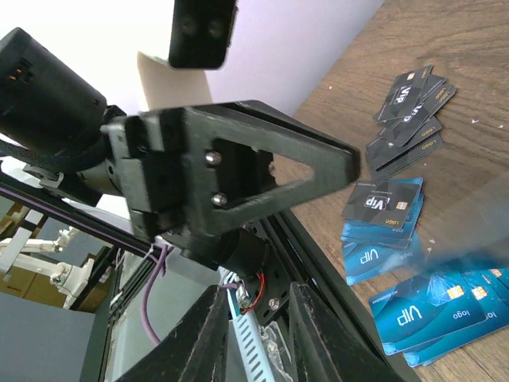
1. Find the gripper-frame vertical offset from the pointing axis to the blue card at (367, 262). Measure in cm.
down 13.8 cm
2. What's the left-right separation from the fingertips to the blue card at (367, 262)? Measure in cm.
right 11.8 cm
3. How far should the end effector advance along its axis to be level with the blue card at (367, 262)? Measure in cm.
19.8 cm
